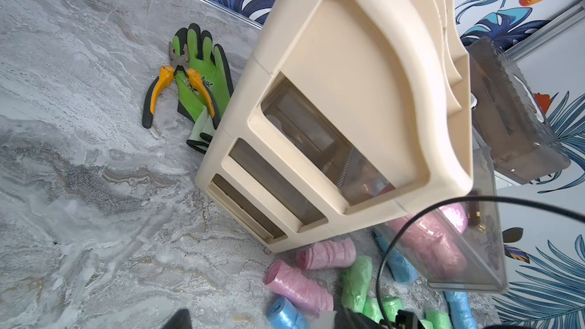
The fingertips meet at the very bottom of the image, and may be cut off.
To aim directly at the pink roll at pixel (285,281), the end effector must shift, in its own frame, down.
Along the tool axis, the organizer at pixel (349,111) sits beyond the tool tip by 9 centimeters.
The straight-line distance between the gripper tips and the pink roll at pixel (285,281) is 22 centimeters.
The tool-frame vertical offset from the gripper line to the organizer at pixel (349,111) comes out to 7 centimeters up.
